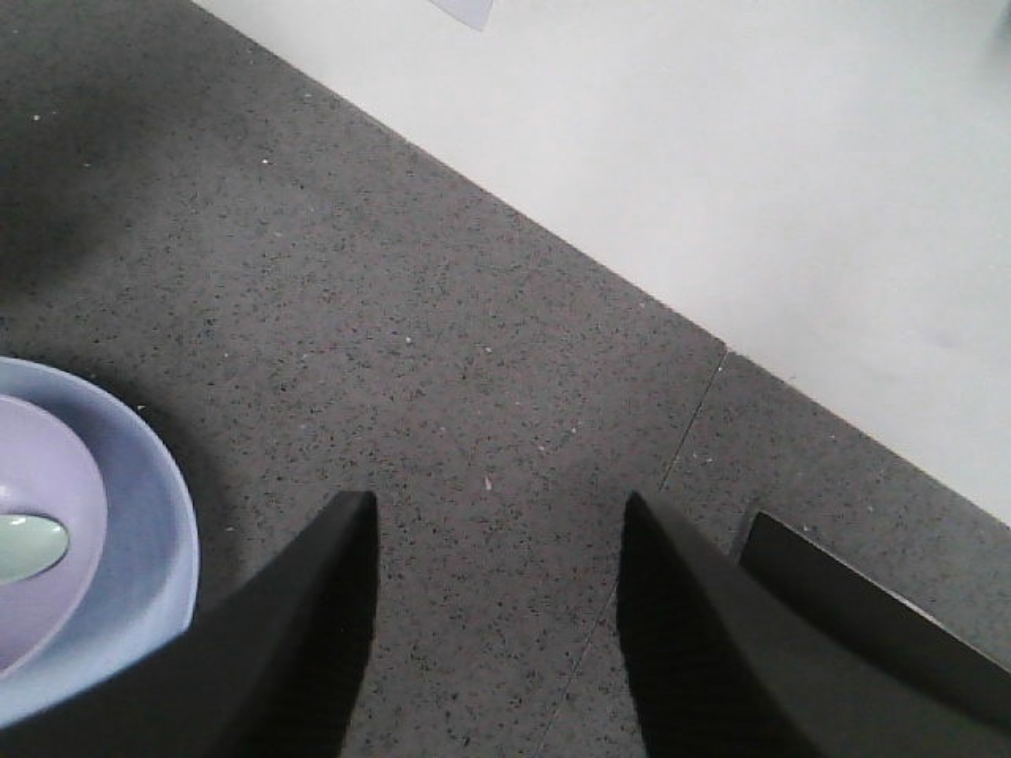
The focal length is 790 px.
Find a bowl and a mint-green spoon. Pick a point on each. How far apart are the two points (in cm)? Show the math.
Bowl: pixel (138, 600), depth ~ 36.7 cm
Mint-green spoon: pixel (33, 540), depth ~ 36.6 cm
Gap across the image ~ 5.5 cm
Depth gap = 36.7 - 36.6 = 0.1 cm
Total distance = sqrt(gap across the image**2 + depth gap**2) = sqrt(5.5**2 + 0.1**2) = 5.5 cm
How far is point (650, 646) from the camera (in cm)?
9.9
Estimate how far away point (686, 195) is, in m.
0.492
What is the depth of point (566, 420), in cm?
49.8
